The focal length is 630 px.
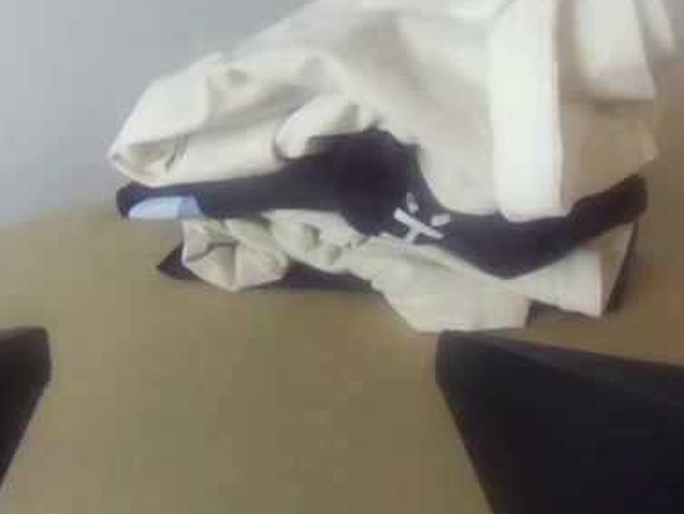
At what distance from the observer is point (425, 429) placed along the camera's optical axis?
262 millimetres

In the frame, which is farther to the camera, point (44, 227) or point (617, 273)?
point (44, 227)

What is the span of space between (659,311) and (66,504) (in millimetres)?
301

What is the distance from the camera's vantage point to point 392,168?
29.6cm

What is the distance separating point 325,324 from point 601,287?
14.6 centimetres

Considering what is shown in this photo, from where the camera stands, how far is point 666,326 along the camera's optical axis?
29.0 centimetres

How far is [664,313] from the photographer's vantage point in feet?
0.977

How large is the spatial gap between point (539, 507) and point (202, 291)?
12.73 inches

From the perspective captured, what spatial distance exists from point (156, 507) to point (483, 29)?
0.808 feet

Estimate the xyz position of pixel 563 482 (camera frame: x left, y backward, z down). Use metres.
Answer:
(-0.029, -0.074, 0.029)

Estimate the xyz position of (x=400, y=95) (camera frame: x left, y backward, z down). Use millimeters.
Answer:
(-25, -255, -67)

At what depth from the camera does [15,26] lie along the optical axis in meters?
0.527

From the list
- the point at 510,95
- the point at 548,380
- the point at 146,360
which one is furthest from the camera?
the point at 146,360

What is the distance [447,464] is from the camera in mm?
243

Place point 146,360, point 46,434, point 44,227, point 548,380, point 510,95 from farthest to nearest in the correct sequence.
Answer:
point 44,227
point 146,360
point 46,434
point 510,95
point 548,380

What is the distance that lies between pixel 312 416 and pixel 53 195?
18.40 inches

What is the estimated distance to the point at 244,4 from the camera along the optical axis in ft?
1.971

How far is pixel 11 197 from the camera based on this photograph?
60.0 centimetres

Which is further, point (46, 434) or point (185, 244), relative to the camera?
point (185, 244)

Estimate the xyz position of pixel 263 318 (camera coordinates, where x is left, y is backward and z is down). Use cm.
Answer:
(4.3, -35.0, 3.5)

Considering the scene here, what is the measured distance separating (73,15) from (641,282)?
0.549 m

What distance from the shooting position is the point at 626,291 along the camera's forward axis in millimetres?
316
